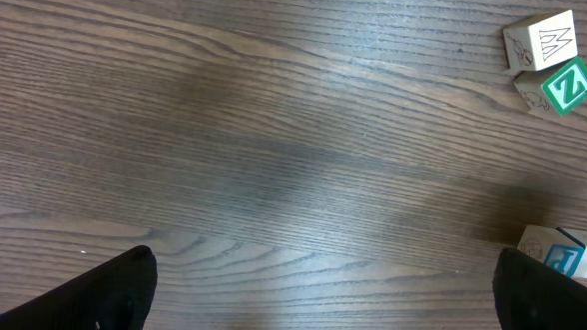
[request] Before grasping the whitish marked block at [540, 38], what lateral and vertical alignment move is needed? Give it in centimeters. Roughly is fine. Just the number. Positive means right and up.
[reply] (+14, +5)
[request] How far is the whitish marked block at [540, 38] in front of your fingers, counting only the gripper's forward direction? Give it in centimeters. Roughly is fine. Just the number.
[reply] 15
